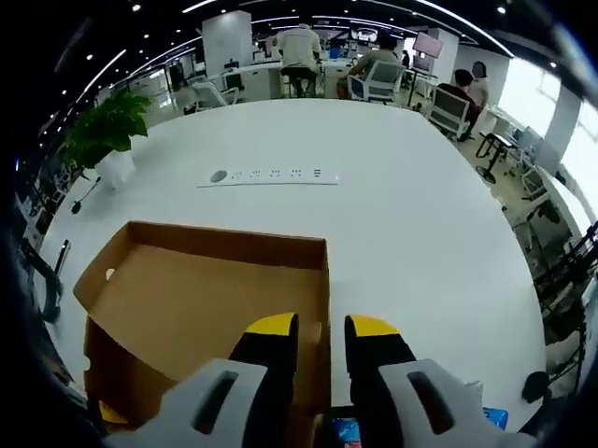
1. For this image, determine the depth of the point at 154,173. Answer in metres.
Depth: 0.414 metres.
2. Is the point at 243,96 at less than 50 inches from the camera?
No.
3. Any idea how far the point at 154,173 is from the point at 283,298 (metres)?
That's roughly 0.532 metres.
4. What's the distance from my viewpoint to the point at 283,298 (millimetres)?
The depth is 202 millimetres.
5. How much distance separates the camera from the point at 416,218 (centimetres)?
31.5 centimetres from the camera.
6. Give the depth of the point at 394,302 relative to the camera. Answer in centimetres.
22.7 centimetres.
